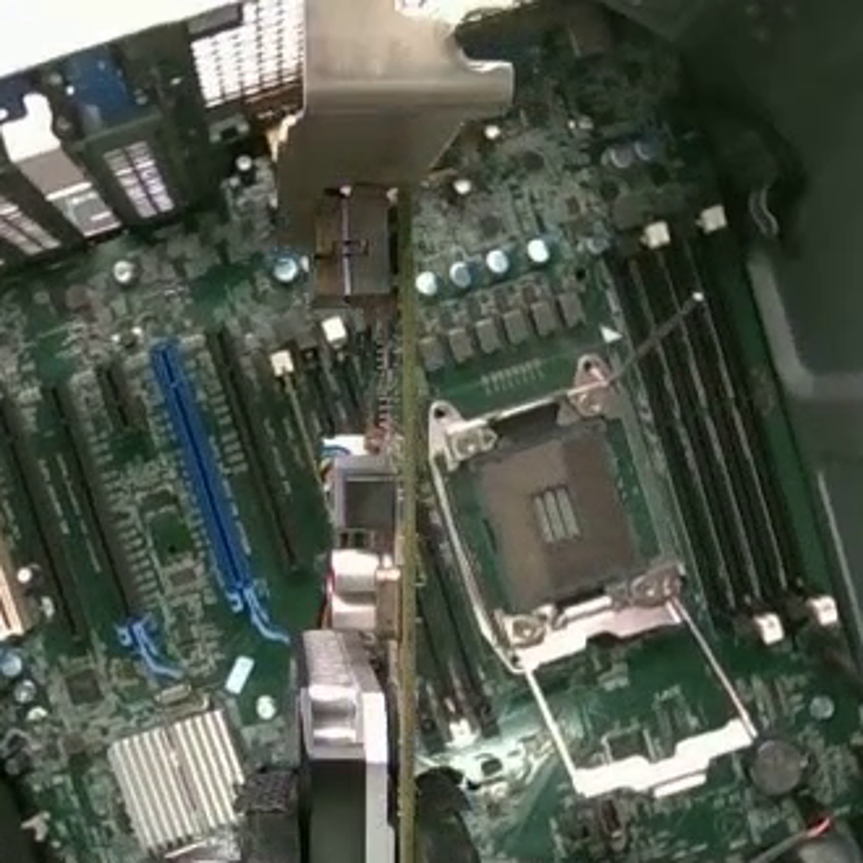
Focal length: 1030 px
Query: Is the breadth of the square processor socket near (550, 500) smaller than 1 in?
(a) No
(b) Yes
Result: a
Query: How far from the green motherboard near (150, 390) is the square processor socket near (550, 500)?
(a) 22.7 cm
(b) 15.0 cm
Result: b
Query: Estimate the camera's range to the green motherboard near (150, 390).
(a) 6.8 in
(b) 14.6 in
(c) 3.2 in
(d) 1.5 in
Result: b
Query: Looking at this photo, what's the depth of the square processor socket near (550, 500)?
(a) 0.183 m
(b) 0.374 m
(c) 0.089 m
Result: b
